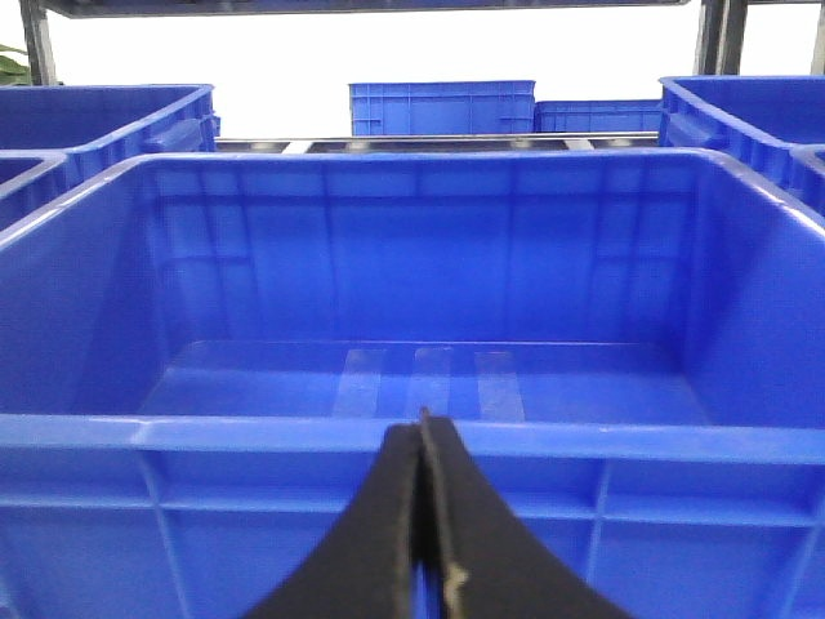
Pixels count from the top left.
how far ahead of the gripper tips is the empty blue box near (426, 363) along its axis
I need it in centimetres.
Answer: 35.5
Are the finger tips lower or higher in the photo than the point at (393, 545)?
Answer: higher
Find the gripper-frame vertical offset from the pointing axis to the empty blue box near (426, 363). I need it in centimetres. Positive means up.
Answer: -15.7
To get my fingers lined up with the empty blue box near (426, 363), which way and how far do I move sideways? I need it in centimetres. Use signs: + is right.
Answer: 0.8
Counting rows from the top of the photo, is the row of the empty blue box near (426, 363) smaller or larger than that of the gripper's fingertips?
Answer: smaller
